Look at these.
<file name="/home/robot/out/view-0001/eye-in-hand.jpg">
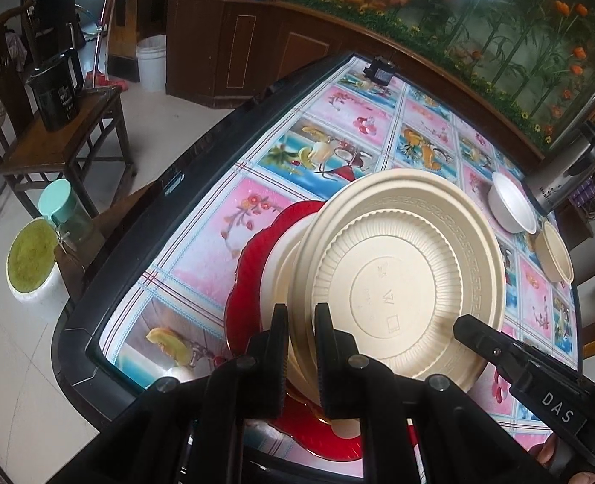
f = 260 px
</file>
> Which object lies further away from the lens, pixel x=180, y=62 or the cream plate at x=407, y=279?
Out of pixel x=180, y=62 and the cream plate at x=407, y=279, the one further from the camera is pixel x=180, y=62.
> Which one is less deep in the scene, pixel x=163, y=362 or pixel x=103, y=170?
Between pixel x=163, y=362 and pixel x=103, y=170, the one that comes first in depth is pixel x=163, y=362.
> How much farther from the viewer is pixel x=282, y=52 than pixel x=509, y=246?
Pixel x=282, y=52 sits deeper in the scene than pixel x=509, y=246, by 82.0 cm.
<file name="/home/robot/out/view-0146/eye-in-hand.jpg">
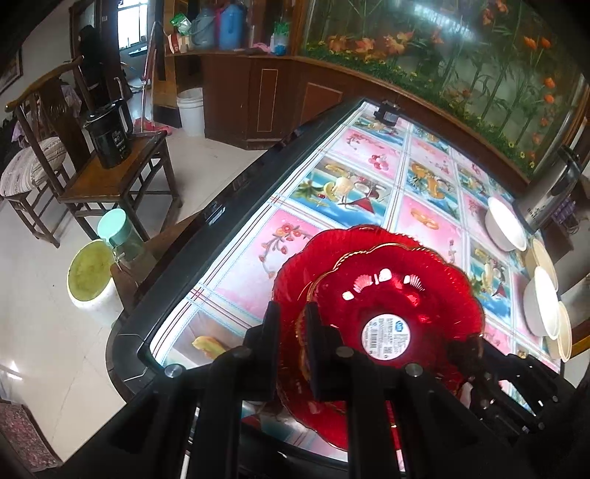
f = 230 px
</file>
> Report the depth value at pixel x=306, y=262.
From where the picture was taken, pixel x=306, y=262 is about 18.0 cm away.
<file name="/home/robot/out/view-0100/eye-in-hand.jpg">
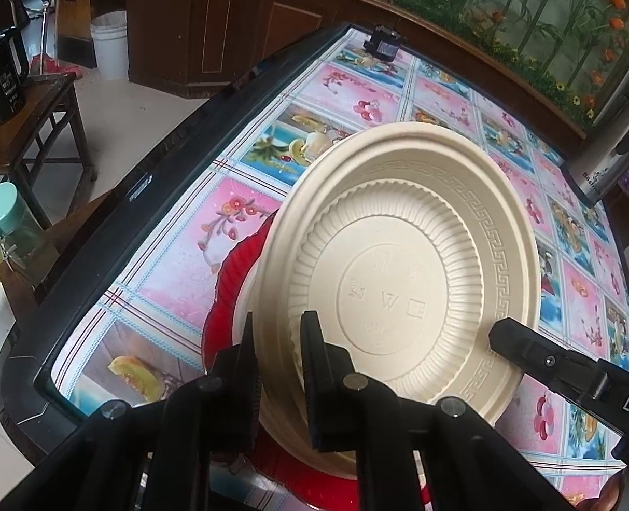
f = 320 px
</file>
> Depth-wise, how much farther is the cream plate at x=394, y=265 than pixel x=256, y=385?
Along the depth axis, the cream plate at x=394, y=265 lies beyond pixel x=256, y=385 by 7.2 cm.
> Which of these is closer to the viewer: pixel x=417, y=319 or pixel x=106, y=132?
In this photo, of pixel x=417, y=319 and pixel x=106, y=132, the one closer to the camera is pixel x=417, y=319.
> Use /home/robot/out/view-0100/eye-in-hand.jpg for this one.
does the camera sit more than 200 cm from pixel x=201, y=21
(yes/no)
no
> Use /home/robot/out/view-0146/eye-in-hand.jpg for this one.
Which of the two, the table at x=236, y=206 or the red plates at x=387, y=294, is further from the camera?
Out of the table at x=236, y=206 and the red plates at x=387, y=294, the one further from the camera is the table.
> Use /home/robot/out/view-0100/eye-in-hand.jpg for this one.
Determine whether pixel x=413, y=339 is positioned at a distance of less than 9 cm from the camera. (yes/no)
no
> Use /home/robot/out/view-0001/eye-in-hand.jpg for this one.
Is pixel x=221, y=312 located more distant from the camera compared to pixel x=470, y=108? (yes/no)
no
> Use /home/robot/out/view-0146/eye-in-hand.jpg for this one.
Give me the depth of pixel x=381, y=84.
The photo places pixel x=381, y=84 at a depth of 93.6 cm.
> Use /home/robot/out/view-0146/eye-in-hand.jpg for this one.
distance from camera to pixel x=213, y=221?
The range from the camera to pixel x=213, y=221 is 24.5 cm.
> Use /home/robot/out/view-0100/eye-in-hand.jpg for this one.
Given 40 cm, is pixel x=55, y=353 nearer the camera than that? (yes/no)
yes
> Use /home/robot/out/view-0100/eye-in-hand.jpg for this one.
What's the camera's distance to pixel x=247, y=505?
Relative to the camera, pixel x=247, y=505 sits at a depth of 14.2 cm.
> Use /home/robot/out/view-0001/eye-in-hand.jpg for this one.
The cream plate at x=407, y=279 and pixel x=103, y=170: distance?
The Euclidean distance from the cream plate at x=407, y=279 to pixel x=103, y=170 measures 134.8 cm.
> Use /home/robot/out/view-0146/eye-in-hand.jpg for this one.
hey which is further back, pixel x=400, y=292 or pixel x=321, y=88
When pixel x=400, y=292 and pixel x=321, y=88 are compared by camera distance, the farther is pixel x=321, y=88.
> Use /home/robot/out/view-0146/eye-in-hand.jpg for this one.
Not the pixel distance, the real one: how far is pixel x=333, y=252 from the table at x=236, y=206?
Measured point to point, pixel x=333, y=252 and the table at x=236, y=206 are 13.5 cm apart.
